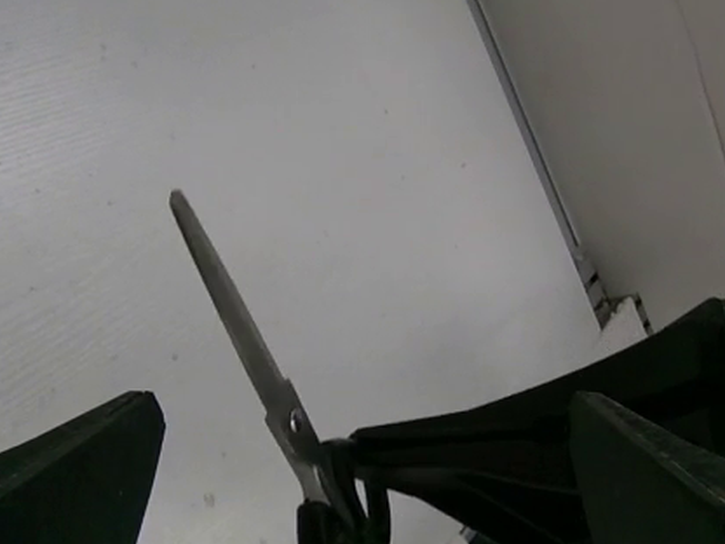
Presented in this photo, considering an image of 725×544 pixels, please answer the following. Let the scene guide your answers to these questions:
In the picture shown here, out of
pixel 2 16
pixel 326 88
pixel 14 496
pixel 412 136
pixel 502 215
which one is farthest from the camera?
pixel 502 215

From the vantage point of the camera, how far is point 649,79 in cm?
67.6

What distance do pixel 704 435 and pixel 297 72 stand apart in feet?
1.277

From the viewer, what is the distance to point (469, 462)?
21.0cm

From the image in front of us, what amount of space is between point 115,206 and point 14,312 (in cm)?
8.0

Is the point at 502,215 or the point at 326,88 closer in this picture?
the point at 326,88

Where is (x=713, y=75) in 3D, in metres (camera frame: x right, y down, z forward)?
(0.330, -0.184, 0.642)

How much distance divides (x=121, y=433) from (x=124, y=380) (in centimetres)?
24.7

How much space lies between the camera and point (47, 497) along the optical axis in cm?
10.1

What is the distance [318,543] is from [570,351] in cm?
53.5

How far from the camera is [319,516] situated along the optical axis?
0.189m

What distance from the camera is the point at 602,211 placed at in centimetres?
76.1

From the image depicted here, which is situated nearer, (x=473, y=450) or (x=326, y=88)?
(x=473, y=450)

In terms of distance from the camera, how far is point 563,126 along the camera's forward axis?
745 mm

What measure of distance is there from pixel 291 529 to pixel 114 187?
8.90 inches

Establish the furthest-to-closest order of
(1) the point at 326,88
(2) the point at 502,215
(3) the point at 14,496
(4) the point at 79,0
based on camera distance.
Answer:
(2) the point at 502,215 → (1) the point at 326,88 → (4) the point at 79,0 → (3) the point at 14,496

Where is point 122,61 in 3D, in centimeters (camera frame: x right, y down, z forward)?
(-13.5, -11.8, 40.0)

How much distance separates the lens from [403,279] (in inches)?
20.61

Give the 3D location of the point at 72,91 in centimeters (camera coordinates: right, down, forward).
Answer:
(-15.4, -9.5, 37.6)

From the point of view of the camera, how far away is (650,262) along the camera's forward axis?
755 millimetres

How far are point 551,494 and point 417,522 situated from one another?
29.3 cm

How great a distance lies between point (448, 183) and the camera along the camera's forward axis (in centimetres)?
58.5

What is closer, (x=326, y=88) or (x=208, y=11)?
(x=208, y=11)
